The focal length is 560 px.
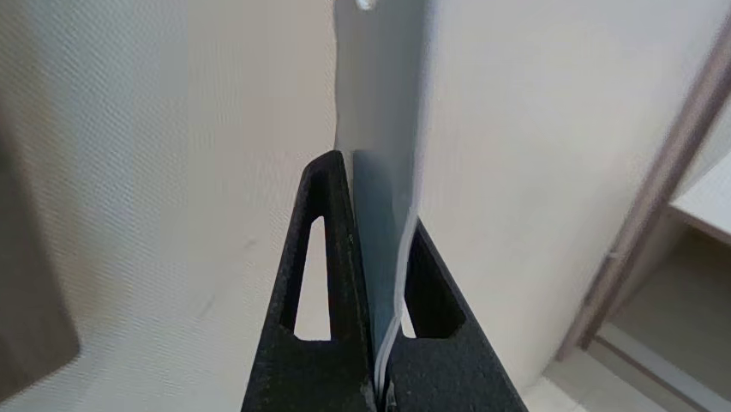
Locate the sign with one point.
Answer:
(388, 91)

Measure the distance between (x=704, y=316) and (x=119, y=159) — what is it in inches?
54.83

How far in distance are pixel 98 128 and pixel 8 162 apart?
3.2 cm

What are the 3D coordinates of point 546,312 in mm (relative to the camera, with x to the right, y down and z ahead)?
(266, 158, 881)

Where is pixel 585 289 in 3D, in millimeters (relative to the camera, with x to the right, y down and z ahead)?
(382, 147, 1044)

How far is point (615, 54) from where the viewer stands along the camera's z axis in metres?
0.528

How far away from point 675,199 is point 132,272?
1023mm

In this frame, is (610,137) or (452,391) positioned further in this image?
(610,137)

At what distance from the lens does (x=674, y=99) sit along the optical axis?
801 mm

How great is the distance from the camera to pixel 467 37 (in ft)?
1.051

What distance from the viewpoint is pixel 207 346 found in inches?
11.09

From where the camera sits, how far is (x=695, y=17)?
671 millimetres

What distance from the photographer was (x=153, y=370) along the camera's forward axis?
259 millimetres

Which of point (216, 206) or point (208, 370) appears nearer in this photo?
point (216, 206)

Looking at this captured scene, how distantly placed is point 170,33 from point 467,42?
7.62 inches

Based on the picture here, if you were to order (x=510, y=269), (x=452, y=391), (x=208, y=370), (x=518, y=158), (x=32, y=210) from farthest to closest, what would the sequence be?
1. (x=510, y=269)
2. (x=518, y=158)
3. (x=208, y=370)
4. (x=32, y=210)
5. (x=452, y=391)

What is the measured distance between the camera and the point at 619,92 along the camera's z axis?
1.952ft

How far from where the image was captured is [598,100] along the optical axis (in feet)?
1.830
